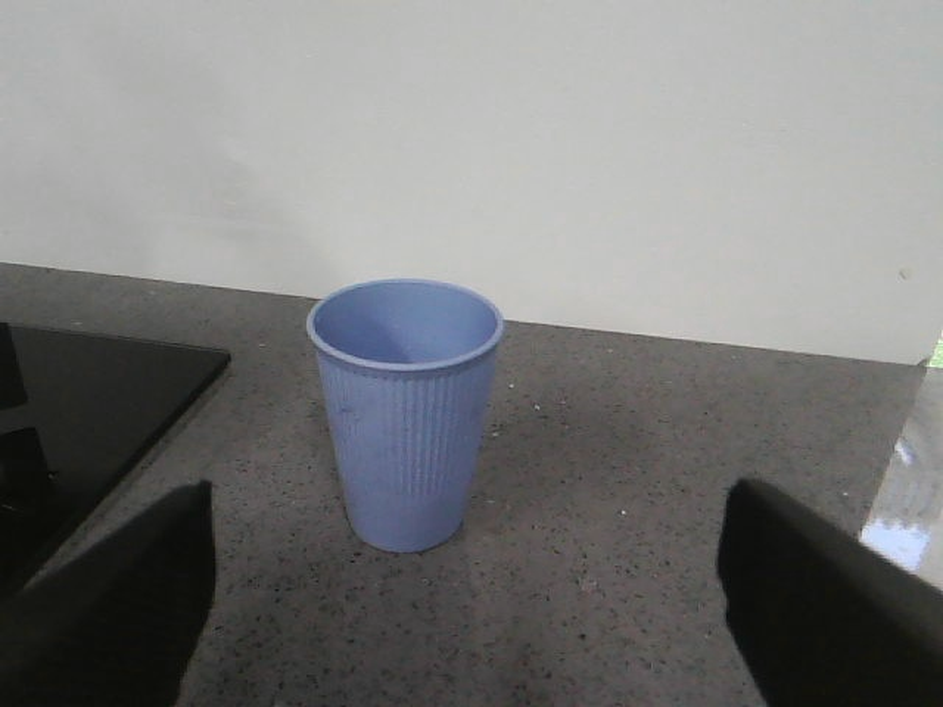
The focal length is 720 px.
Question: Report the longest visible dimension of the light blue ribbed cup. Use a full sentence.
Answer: Judging from the image, the light blue ribbed cup is about 12.2 centimeters long.

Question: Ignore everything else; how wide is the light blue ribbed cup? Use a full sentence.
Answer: The light blue ribbed cup has a width of 6.8 centimeters.

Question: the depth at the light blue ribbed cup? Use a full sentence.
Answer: Looking through the camera, the light blue ribbed cup is about 34.8 centimeters away.

